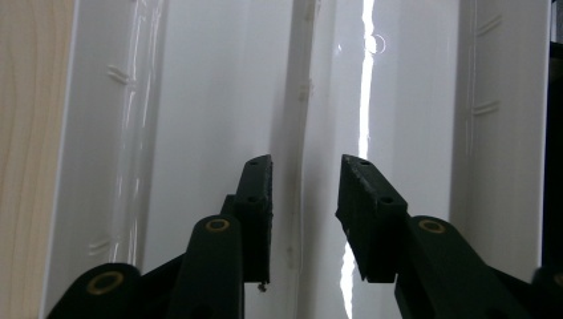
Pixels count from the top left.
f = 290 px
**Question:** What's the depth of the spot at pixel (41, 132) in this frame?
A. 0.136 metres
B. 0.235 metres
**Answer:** B

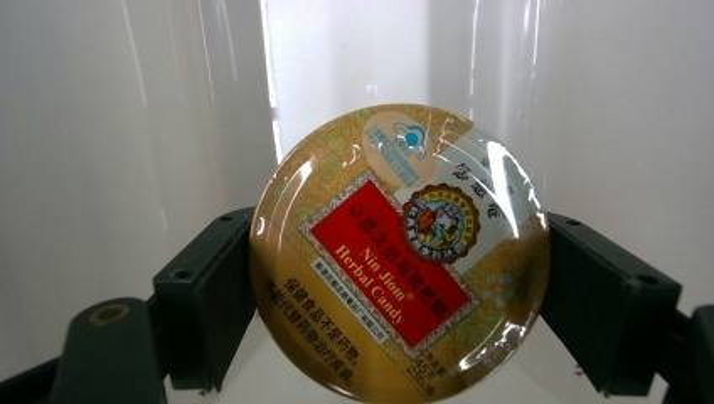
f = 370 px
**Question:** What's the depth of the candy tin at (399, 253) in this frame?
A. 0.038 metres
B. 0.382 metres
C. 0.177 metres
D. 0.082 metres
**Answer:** D

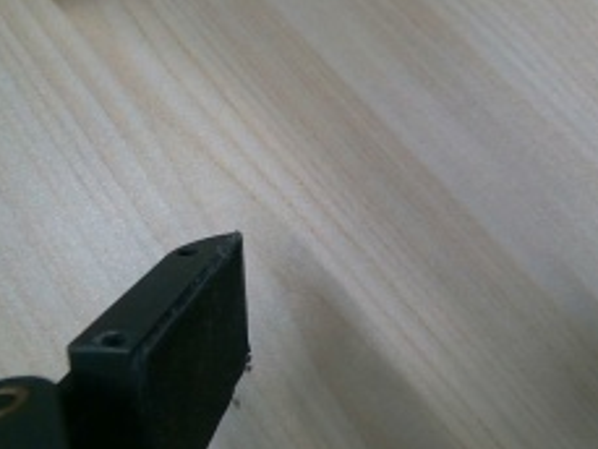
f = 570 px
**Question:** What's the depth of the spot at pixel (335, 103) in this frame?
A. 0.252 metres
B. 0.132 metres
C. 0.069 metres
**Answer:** B

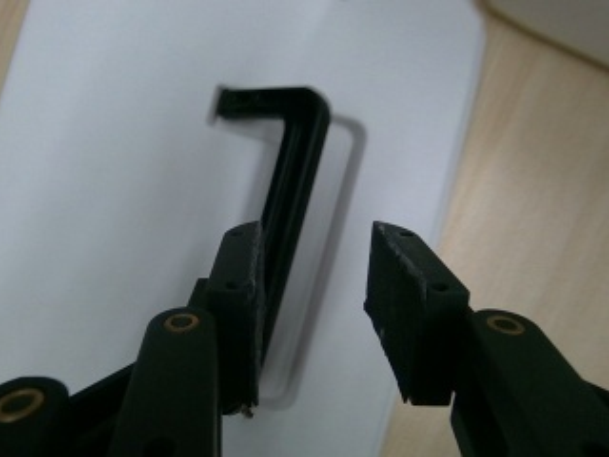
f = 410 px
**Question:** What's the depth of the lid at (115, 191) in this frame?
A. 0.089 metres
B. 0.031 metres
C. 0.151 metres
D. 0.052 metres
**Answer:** C

